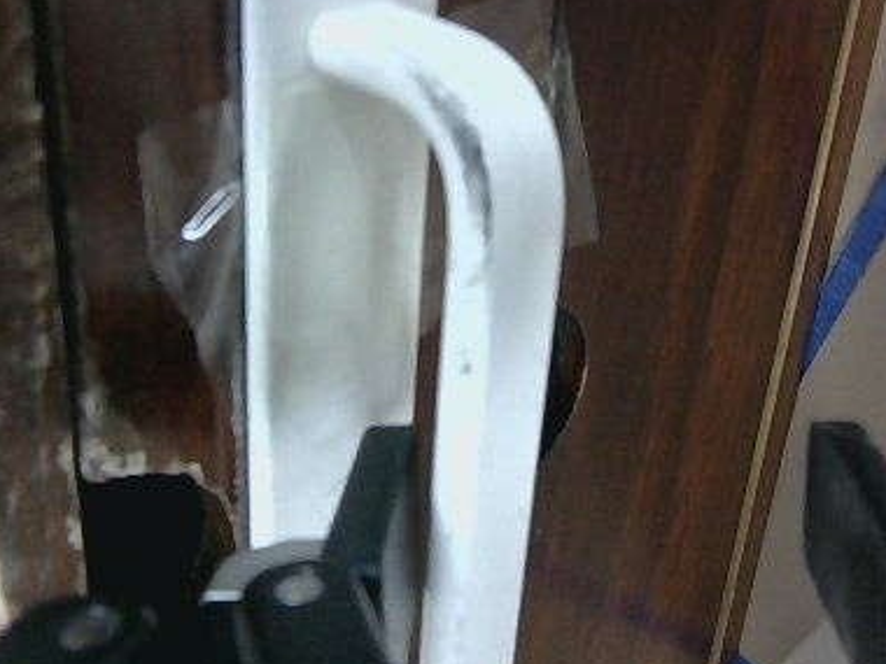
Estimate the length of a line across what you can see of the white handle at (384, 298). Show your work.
Real size ≈ 3.9 cm
Edges: (248, 300), (554, 296)
Apparent size = √((554 − 248)² + (300 − 296)²) = 306 px
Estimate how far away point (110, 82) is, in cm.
11.6
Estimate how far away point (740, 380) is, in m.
0.27
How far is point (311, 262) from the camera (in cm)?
13.8
